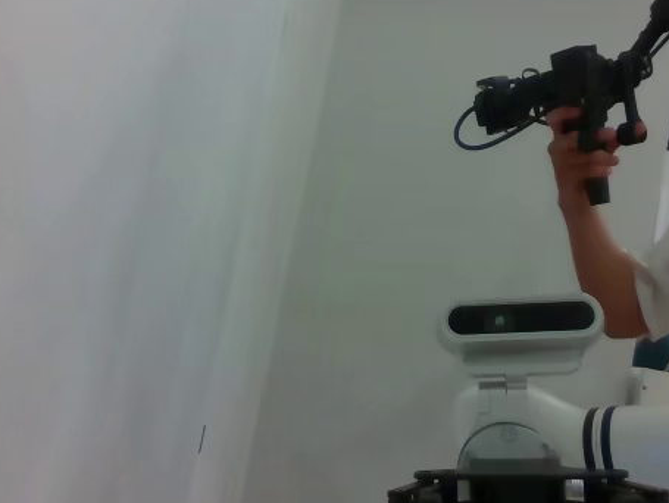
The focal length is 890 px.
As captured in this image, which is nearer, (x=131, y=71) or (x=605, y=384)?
(x=131, y=71)

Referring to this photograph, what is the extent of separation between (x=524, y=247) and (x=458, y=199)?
14.8 cm

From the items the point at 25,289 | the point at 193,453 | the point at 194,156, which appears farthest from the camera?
the point at 193,453

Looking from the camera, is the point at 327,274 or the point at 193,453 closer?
the point at 193,453

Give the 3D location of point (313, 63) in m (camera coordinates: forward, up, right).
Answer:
(1.534, 0.321, -0.035)

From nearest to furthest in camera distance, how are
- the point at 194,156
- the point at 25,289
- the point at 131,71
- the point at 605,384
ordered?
1. the point at 25,289
2. the point at 131,71
3. the point at 194,156
4. the point at 605,384

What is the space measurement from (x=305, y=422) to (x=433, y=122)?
1.959 feet

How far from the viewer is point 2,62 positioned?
64.4 cm

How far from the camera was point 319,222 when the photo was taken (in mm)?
1648

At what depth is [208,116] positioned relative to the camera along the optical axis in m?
1.07

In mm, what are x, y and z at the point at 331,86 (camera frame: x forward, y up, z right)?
(1671, 309, -5)

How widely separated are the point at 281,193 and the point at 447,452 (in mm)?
547

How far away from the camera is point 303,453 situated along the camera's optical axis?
5.277 ft

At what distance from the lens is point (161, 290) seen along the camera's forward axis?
3.362ft

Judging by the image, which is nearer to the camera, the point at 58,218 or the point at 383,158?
the point at 58,218

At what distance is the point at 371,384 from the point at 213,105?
704 millimetres

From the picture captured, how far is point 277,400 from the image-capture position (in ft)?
5.33

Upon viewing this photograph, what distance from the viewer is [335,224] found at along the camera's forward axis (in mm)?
1646

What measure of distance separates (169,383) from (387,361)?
579 millimetres

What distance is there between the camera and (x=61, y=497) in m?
0.88

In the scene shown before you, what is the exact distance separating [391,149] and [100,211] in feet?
2.92

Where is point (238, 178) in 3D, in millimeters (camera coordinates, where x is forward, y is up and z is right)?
(1244, 101, -133)

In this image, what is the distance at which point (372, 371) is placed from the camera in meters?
1.61
